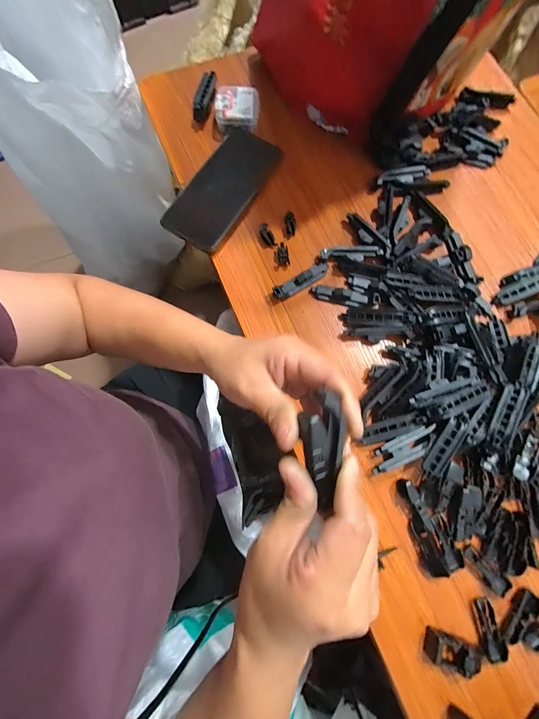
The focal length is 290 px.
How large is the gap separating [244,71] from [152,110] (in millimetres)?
159

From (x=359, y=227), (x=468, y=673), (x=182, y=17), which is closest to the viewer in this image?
(x=468, y=673)

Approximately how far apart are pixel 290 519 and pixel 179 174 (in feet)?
1.490

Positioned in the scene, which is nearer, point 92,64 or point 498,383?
point 498,383

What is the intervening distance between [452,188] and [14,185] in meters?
1.430

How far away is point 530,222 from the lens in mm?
379

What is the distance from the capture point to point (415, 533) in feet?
0.926

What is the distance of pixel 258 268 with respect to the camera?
34.2cm

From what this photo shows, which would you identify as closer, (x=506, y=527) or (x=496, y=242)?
(x=506, y=527)

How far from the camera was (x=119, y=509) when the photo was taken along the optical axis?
197mm

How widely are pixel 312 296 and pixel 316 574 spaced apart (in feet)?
0.877

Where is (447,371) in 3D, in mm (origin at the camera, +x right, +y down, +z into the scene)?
(181, 12, 291)

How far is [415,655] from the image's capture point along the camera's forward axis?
26.0cm

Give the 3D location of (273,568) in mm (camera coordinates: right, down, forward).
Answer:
(2, 111, 152)

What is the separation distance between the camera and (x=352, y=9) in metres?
0.266

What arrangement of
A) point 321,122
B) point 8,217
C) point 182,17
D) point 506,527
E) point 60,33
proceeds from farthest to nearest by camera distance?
point 182,17, point 8,217, point 60,33, point 321,122, point 506,527

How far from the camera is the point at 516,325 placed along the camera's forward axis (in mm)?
335

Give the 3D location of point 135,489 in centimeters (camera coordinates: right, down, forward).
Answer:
(-10.0, 9.7, 21.4)

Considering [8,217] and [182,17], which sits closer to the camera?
[8,217]

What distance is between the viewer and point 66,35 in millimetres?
444

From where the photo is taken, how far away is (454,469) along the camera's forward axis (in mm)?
290

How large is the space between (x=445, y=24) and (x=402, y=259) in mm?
185

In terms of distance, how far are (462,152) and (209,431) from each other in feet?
1.606
